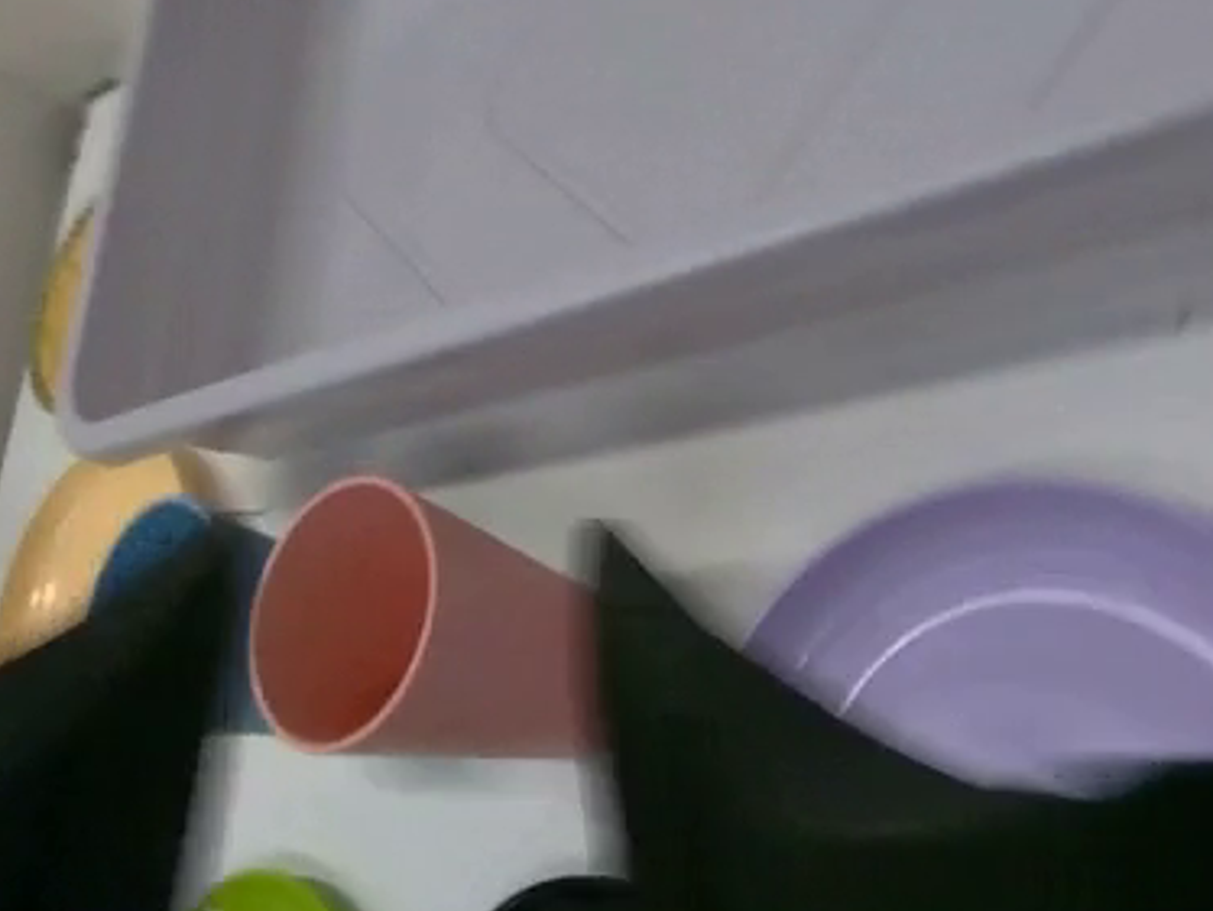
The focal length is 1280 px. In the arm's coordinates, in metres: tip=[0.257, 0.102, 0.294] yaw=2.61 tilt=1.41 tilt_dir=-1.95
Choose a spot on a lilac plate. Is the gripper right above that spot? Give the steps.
Lilac plate: at (1055, 633)
Going straight down, the gripper lands at: (1196, 814)
Offset right in the picture ≈ -0.025 m
Offset up in the picture ≈ 0.052 m
Picture right, in the arm's axes = (cos(yaw), sin(yaw)) = (cos(2.61), sin(2.61)) = (-0.862, 0.507)
Picture up, in the arm's axes = (-sin(yaw), cos(yaw)) = (-0.507, -0.862)
Move = offset right × picture right + offset up × picture up = -0.025 × (-0.862, 0.507) + 0.052 × (-0.507, -0.862) = (-0.005, -0.057) m
Goal = tip + move = (0.257, 0.102) + (-0.005, -0.057) = (0.252, 0.045) m
Length of the move = √((-0.005)² + (-0.057)²) = 0.057 m
Lined up (within 0.02 m)? 0.057 ≥ 0.02, so no
